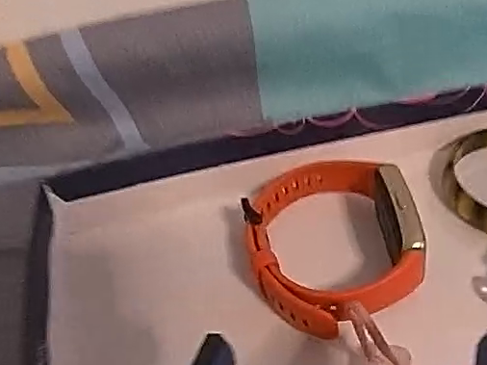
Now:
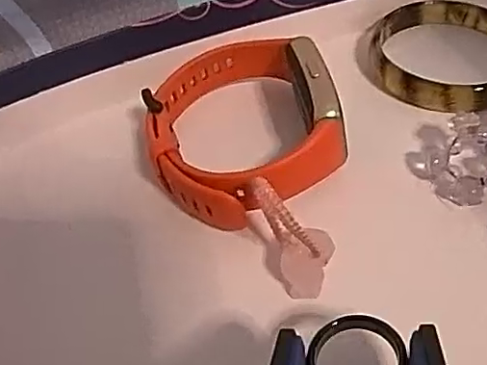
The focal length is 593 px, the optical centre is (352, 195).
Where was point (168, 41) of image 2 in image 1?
[263, 150]
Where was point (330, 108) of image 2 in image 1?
[416, 239]
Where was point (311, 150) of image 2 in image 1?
[398, 276]
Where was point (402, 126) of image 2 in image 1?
[471, 250]
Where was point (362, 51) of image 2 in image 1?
[436, 173]
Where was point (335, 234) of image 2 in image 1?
[413, 350]
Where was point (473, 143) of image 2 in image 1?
out of view
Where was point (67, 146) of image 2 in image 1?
[162, 238]
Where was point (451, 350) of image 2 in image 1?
out of view
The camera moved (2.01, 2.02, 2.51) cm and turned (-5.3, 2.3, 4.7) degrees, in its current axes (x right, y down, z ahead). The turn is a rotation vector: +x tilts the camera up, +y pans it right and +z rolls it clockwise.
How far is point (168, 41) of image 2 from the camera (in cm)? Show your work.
Match in image 1: (263, 150)
Lens distortion: too large to triangulate
Estimated depth ≈ 20.1 cm
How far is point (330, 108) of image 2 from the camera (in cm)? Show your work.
Match in image 1: (416, 239)
Lens distortion: small
Corrected for the turn = (416, 239) rotated by (5.3, -2.3, -4.7) degrees = (393, 180)
Parallax in y = 180 - 108 = 72 px
Pixels from centre = 180 - 195 = -15 px
Depth = (focal length × move down - pixels from centre × move ahead) / parallax = (593 × 2.02 - (-15) × 2.51) / 72 = (1197.86 - (-37.65)) / 72 = 1235.51 / 72 = 17.2 cm
